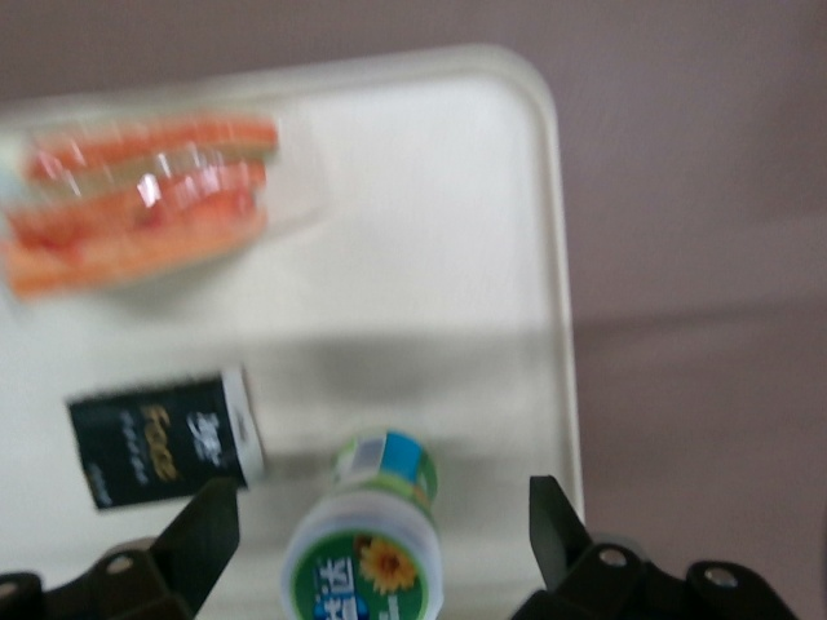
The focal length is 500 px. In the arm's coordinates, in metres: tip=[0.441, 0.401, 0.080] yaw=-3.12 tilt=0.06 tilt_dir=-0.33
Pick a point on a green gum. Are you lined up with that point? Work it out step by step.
Green gum: pixel (366, 566)
Where the gripper would land: (409, 403)
Gap right in the picture ≈ -0.008 m
Gap up in the picture ≈ -0.027 m
Picture right, in the arm's axes = (cos(yaw), sin(yaw)) = (cos(-3.12), sin(-3.12)) = (-1.000, -0.022)
Picture up, in the arm's axes = (-sin(yaw), cos(yaw)) = (0.022, -1.000)
Move = gap right × picture right + gap up × picture up = -0.008 × (-1.000, -0.022) + (-0.027) × (0.022, -1.000) = (0.007, 0.027) m
Goal = tip + move = (0.441, 0.401) + (0.007, 0.027) = (0.448, 0.428) m
Distance to move = √(0.007² + 0.027²) = 0.028 m
Lined up (within 0.02 m)? 0.028 ≥ 0.02, so no
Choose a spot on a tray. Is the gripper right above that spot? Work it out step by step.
Tray: pixel (490, 234)
Where the gripper would land: (409, 403)
Gap right in the picture ≈ 0.039 m
Gap up in the picture ≈ 0.079 m
Picture right, in the arm's axes = (cos(yaw), sin(yaw)) = (cos(-3.12), sin(-3.12)) = (-1.000, -0.022)
Picture up, in the arm's axes = (-sin(yaw), cos(yaw)) = (0.022, -1.000)
Move = gap right × picture right + gap up × picture up = 0.039 × (-1.000, -0.022) + 0.079 × (0.022, -1.000) = (-0.037, -0.080) m
Goal = tip + move = (0.441, 0.401) + (-0.037, -0.080) = (0.404, 0.321) m
Distance to move = √((-0.037)² + (-0.080)²) = 0.088 m
Lined up (within 0.02 m)? 0.088 ≥ 0.02, so no
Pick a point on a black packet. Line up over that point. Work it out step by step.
Black packet: pixel (162, 435)
Where the gripper would land: (409, 403)
Gap right in the picture ≈ -0.105 m
Gap up in the picture ≈ -0.006 m
Picture right, in the arm's axes = (cos(yaw), sin(yaw)) = (cos(-3.12), sin(-3.12)) = (-1.000, -0.022)
Picture up, in the arm's axes = (-sin(yaw), cos(yaw)) = (0.022, -1.000)
Move = gap right × picture right + gap up × picture up = -0.105 × (-1.000, -0.022) + (-0.006) × (0.022, -1.000) = (0.105, 0.008) m
Goal = tip + move = (0.441, 0.401) + (0.105, 0.008) = (0.546, 0.409) m
Distance to move = √(0.105² + 0.008²) = 0.105 m
Already lined up (within 0.02 m)? 0.105 ≥ 0.02, so no
